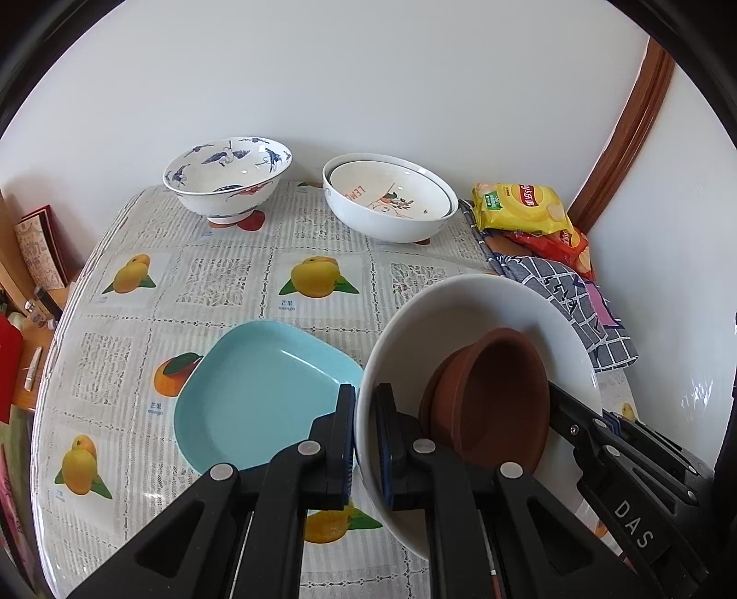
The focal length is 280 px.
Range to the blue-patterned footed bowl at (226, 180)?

Approximately 36.7 centimetres.

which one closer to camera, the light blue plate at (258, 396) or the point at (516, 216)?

The light blue plate at (258, 396) sits closer.

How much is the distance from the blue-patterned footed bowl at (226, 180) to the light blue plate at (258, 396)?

Straight line: 34.2 centimetres.

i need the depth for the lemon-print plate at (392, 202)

42.4 centimetres or so.

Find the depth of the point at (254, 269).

The depth is 30.9 centimetres.

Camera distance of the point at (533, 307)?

12.2 centimetres from the camera.

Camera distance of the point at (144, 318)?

24.2 centimetres.

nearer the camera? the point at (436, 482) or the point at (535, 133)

Looks like the point at (436, 482).

